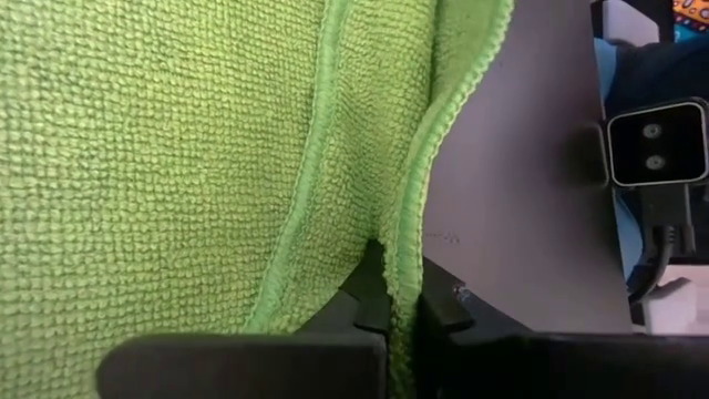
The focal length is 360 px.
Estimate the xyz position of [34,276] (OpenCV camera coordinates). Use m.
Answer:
(-0.068, 0.015, 0.074)

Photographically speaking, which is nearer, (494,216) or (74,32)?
(74,32)

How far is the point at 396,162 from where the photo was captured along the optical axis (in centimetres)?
10.8

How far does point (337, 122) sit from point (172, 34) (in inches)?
1.94

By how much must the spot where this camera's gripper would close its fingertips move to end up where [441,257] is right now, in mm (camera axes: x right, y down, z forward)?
(20, 1, 19)

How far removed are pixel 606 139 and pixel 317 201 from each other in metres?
0.20

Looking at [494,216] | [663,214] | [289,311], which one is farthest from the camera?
[663,214]

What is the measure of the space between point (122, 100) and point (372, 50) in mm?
72

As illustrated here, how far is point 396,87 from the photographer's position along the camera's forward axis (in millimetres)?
112

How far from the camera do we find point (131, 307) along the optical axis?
0.08 m

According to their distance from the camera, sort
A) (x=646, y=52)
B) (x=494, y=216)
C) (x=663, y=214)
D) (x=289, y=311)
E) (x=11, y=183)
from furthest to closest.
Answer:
(x=646, y=52) → (x=663, y=214) → (x=494, y=216) → (x=289, y=311) → (x=11, y=183)

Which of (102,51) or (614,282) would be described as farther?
(614,282)

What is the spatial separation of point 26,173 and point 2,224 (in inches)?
0.44

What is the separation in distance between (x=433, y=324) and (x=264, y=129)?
7.1 centimetres

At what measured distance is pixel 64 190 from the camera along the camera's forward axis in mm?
79

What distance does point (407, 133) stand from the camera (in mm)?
109

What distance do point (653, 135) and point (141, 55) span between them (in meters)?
0.25

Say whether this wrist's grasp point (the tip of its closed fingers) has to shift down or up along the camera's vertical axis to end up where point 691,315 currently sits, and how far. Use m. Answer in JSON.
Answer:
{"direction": "down", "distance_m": 0.244}

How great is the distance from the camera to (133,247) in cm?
8.5

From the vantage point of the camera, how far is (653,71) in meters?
0.62

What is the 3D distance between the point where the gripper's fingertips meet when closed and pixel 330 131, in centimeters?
4.5

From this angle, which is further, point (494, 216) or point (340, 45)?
point (494, 216)

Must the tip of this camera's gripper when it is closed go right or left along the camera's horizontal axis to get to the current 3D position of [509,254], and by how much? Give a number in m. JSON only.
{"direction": "right", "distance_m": 0.055}

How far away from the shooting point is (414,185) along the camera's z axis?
3.52 inches

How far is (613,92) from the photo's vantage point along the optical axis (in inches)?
25.89

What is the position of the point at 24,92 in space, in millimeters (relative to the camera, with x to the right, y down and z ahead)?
(-71, -24, 76)

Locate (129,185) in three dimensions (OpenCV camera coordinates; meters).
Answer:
(-0.055, -0.004, 0.085)
